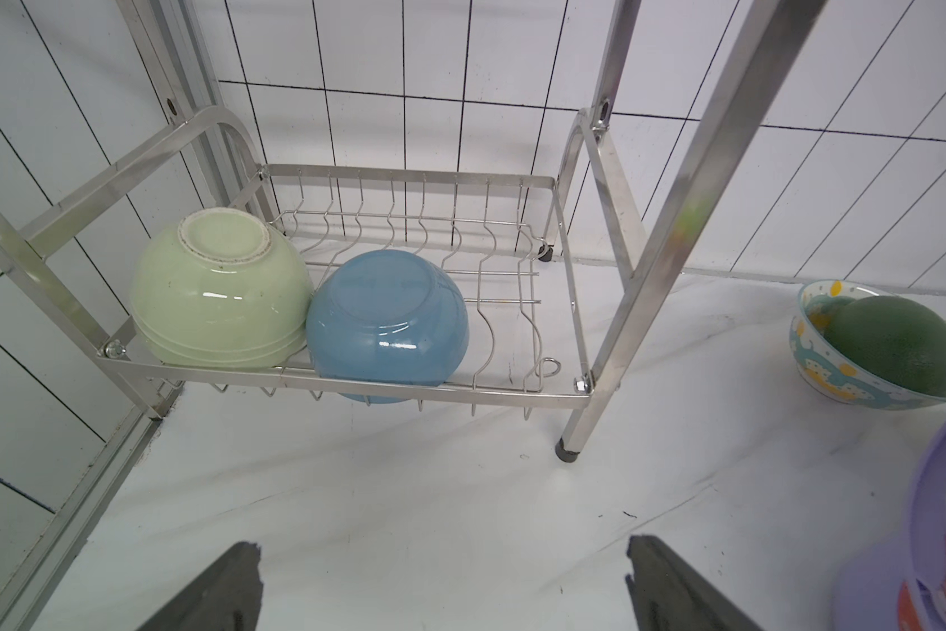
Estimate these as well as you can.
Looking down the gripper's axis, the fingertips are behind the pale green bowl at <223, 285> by 13.3 centimeters.
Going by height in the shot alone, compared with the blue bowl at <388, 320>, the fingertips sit lower.
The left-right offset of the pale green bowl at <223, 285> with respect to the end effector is 10.9 centimeters to the left.
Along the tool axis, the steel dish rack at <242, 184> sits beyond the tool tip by 32.3 centimeters.
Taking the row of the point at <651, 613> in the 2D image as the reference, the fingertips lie above it.
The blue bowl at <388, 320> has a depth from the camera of 21.5 centimeters.
